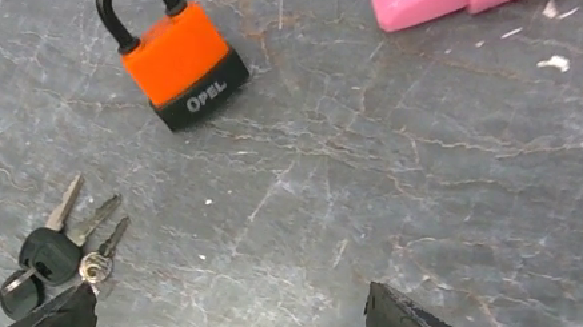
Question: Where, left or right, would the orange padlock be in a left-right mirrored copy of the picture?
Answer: right

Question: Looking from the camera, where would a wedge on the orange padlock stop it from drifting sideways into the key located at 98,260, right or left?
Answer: left

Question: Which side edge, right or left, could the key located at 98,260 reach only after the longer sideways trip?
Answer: right

